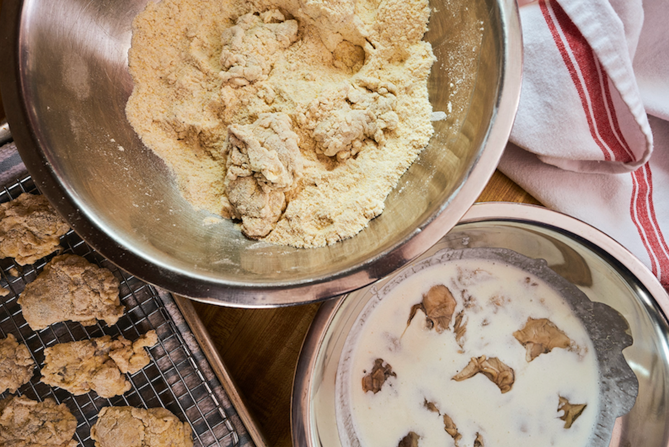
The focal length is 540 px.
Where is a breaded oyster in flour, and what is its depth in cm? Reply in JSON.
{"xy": [96, 364], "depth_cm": 40.2}
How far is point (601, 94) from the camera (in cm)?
41.5
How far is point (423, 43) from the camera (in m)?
0.366
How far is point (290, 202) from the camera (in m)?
0.358
